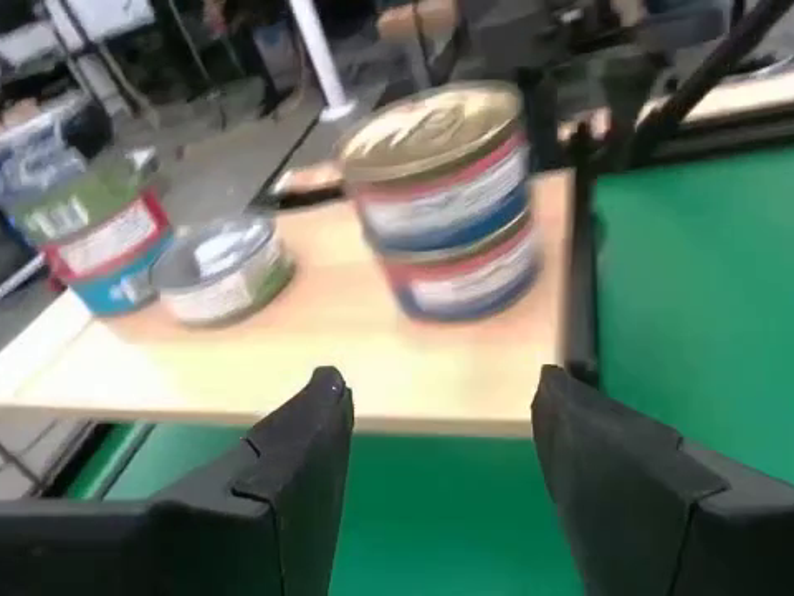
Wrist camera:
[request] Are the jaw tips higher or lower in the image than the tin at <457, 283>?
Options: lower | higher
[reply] lower
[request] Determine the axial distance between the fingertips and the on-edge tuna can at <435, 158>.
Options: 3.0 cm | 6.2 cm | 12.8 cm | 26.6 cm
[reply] 12.8 cm
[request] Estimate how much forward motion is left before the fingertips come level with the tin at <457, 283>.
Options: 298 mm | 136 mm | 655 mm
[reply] 136 mm
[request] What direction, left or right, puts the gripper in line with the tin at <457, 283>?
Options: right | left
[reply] right
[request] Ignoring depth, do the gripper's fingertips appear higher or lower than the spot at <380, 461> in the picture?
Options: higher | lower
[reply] higher
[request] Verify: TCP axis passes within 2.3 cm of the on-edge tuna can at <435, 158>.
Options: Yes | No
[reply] No
